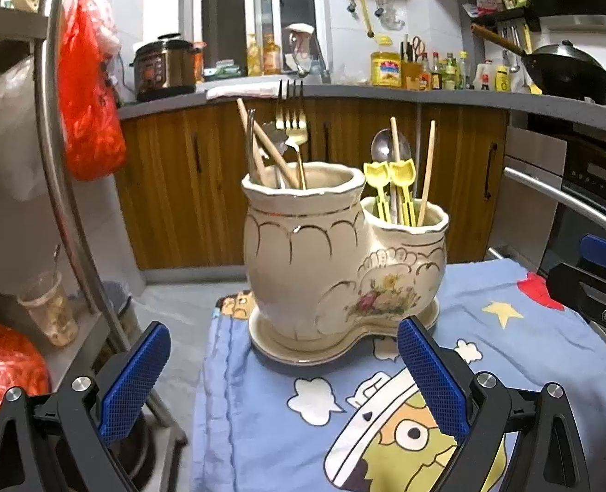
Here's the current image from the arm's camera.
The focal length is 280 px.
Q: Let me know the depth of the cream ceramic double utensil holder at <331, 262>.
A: 0.174 m
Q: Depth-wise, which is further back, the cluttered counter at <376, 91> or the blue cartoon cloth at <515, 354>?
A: the cluttered counter
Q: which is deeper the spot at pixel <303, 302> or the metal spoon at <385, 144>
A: the metal spoon at <385, 144>
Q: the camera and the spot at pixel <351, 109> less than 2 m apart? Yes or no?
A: yes
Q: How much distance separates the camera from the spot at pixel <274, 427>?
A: 0.174 m
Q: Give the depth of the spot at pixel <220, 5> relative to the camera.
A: 1.166 m
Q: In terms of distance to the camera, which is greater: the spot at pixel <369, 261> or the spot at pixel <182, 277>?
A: the spot at pixel <182, 277>
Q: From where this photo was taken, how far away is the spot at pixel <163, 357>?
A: 0.094 m
